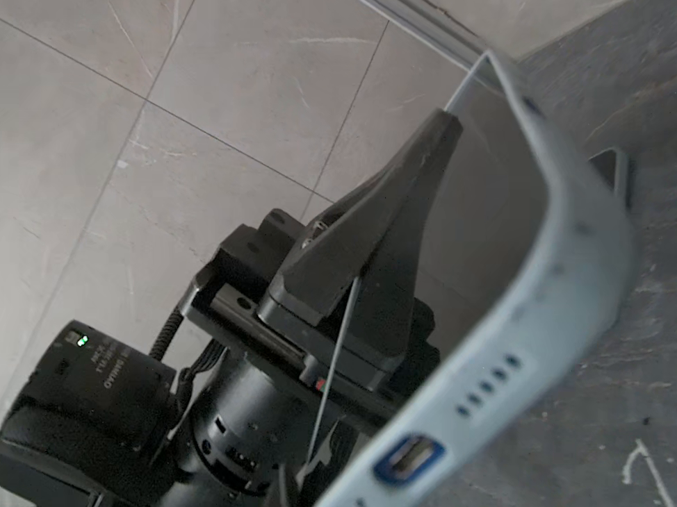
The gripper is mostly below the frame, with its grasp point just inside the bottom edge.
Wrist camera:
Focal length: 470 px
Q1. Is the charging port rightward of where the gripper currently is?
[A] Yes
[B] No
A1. [A]

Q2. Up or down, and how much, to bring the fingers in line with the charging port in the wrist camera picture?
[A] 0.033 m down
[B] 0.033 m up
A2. [B]

